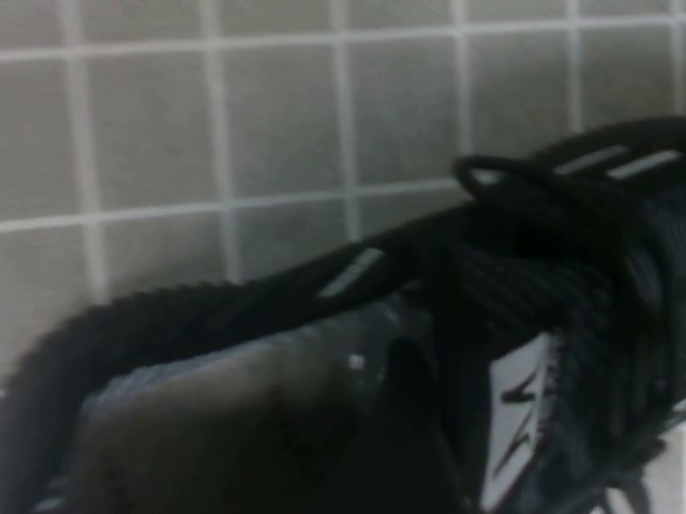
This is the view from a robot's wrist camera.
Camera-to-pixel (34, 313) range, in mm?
From the lens, pixel (34, 313) is about 193 millimeters away.
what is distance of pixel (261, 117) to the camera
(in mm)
Pixel (261, 117) lies at roughly 202 millimeters from the camera.
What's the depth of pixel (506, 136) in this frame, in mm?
Looking through the camera, pixel (506, 136) is about 217 millimeters away.
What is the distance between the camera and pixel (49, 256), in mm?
From the viewpoint of this photo, pixel (49, 256) is 193 millimeters away.
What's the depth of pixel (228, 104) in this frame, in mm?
By my estimate, pixel (228, 104) is 200 millimeters from the camera.
